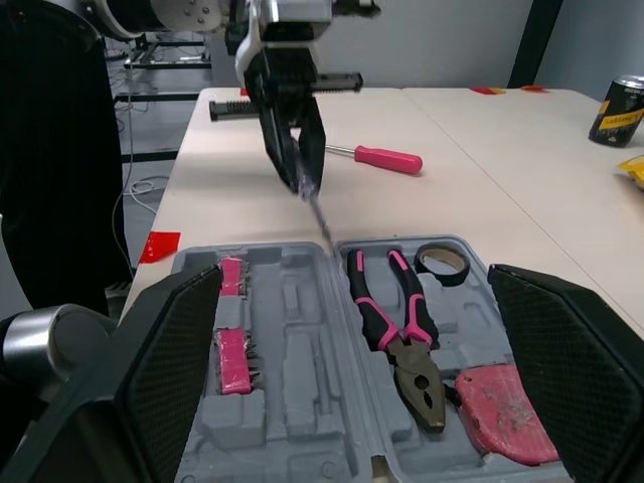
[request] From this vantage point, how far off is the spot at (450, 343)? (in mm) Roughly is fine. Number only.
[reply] 261
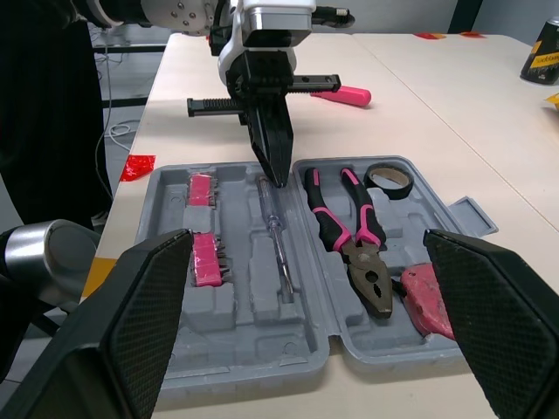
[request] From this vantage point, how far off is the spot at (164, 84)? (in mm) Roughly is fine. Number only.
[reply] 513
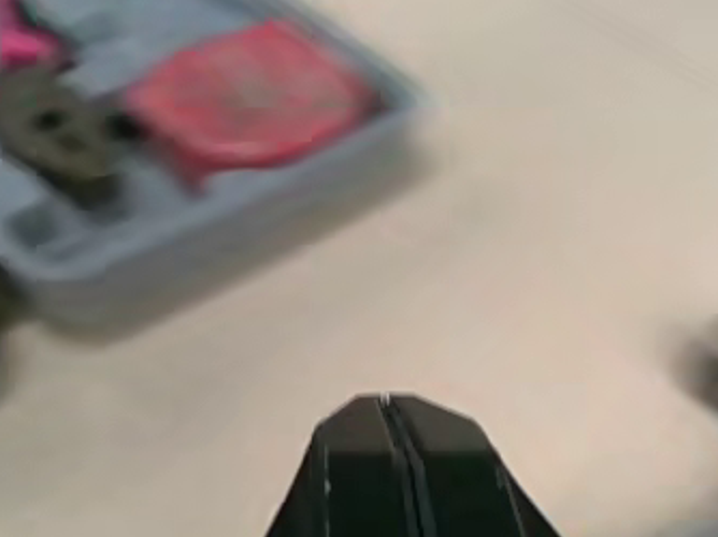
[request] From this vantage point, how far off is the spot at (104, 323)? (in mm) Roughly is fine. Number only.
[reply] 189
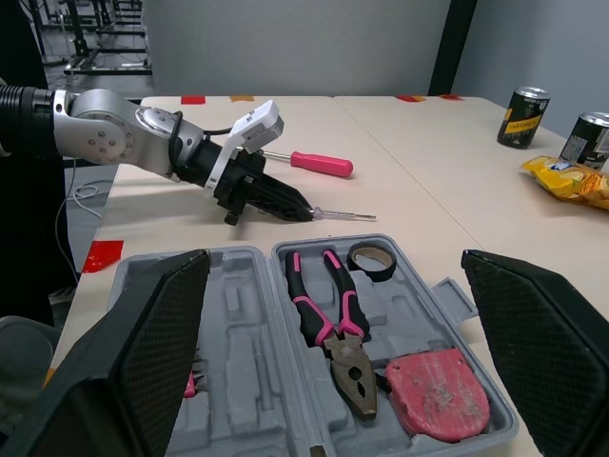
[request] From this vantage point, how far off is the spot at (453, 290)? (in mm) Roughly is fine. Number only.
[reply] 296
